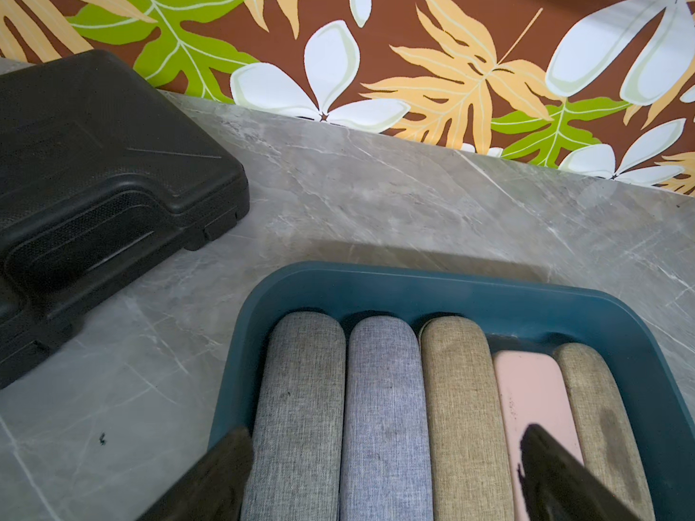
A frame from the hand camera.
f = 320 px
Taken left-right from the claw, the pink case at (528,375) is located 12.5 centimeters right.
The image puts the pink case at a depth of 28.0 centimeters.
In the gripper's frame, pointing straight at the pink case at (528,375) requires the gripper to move down.
